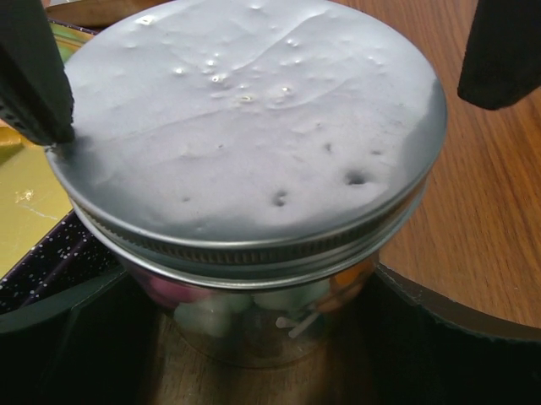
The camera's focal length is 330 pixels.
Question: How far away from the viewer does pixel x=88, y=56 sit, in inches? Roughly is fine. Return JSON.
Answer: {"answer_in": 3}

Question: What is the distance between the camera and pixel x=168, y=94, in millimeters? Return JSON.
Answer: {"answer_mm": 68}

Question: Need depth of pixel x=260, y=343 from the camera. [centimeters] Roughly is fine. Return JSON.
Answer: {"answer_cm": 9}

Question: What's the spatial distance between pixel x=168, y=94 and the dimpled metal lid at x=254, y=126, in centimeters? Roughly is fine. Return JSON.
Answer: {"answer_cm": 2}

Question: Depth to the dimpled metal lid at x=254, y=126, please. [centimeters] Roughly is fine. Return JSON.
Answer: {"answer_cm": 6}

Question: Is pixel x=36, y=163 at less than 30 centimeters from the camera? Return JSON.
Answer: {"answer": true}

